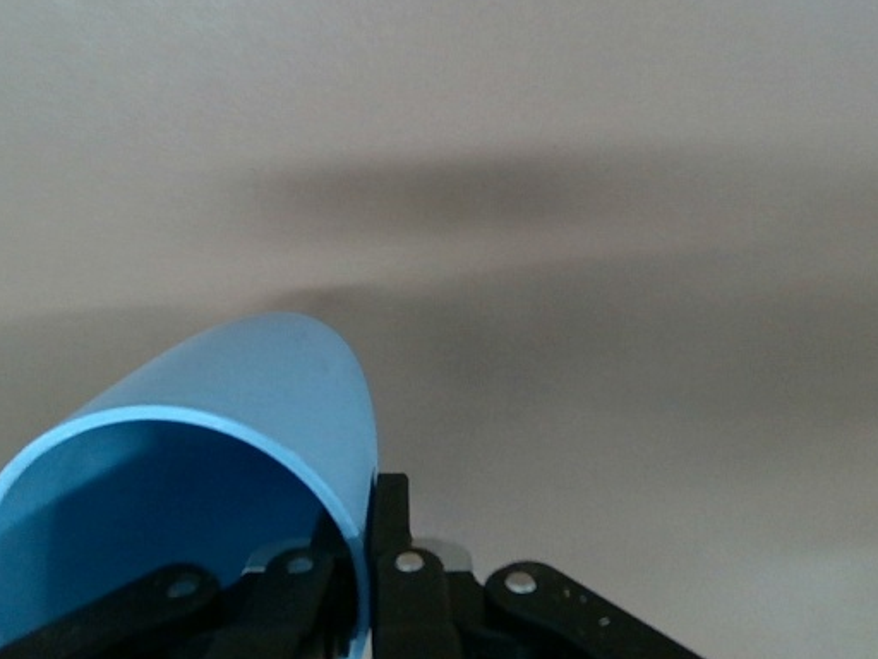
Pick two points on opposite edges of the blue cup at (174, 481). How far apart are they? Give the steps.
Actual size: about 7.4 cm
Endpoints: (2, 473), (369, 491)
Size in the image = sqrt((369 - 2)^2 + (491 - 473)^2) = 367 px
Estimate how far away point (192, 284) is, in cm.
27.3
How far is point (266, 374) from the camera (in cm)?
15.8
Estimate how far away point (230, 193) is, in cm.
26.3
